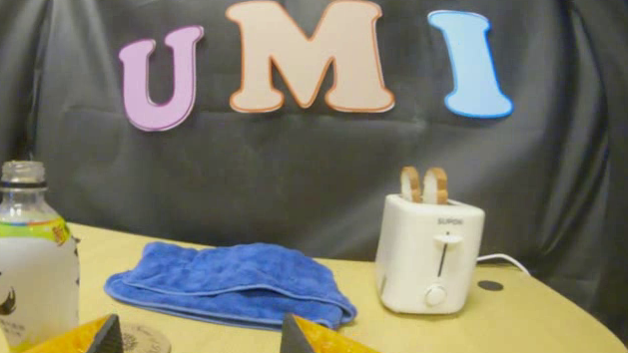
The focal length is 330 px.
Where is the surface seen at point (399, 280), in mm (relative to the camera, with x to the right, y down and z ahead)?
(125, 154, 405)

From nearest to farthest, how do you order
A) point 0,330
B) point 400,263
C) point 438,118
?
point 0,330
point 400,263
point 438,118

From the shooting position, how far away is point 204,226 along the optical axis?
29.50 inches

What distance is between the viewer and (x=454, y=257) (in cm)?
38.3

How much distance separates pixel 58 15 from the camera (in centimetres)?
79.9

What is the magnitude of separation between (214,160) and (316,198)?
0.887ft

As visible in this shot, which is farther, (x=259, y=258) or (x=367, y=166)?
(x=367, y=166)

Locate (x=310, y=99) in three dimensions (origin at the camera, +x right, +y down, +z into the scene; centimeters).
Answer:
(-0.2, -20.1, 72.1)

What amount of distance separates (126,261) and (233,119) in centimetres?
44.8

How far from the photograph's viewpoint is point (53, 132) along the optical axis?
2.602 ft

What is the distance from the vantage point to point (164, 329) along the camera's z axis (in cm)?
29.2

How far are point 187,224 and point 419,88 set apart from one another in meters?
0.68

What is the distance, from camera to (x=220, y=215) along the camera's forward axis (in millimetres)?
748

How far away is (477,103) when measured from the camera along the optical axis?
2.158ft

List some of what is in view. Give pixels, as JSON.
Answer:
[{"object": "pale wooden table", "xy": [528, 344]}]

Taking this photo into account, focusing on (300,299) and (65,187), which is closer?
(300,299)

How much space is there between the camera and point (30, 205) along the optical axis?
116 mm

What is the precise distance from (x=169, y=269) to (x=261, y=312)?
0.587 feet
